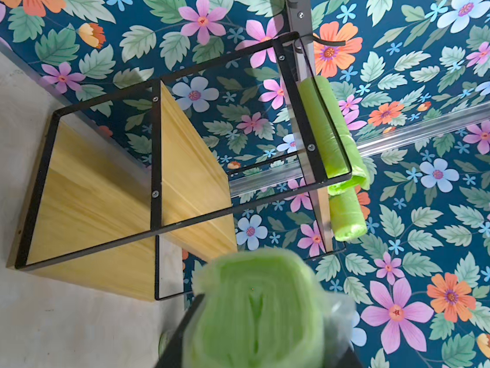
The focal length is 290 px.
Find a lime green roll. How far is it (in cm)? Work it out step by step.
Location: (347, 215)
Opposite edges: (331, 220), (361, 210)
Apparent size = √((361 − 331)² + (220 − 210)²) = 32 px
True size ≈ 4.0 cm
Distance from the camera = focal length × true size ÷ apparent size = 290 × 4.0 ÷ 32 = 36.2 cm
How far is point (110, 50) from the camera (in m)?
0.455
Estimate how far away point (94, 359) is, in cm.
39.2
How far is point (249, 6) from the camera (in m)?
0.454
